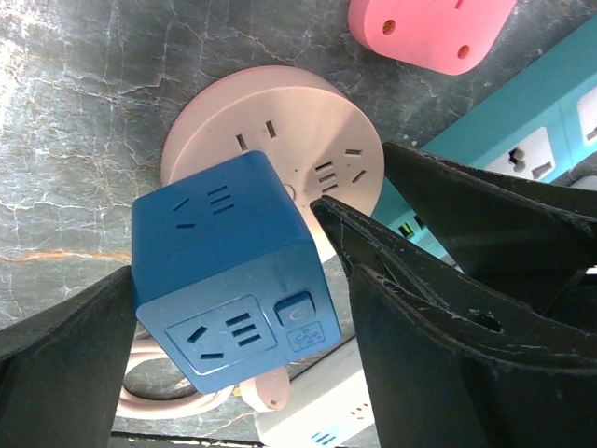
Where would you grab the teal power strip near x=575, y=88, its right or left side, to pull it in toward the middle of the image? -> left
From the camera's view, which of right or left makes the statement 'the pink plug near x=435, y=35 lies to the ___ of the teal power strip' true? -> left
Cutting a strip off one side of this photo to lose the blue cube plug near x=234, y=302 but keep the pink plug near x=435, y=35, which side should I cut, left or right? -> left
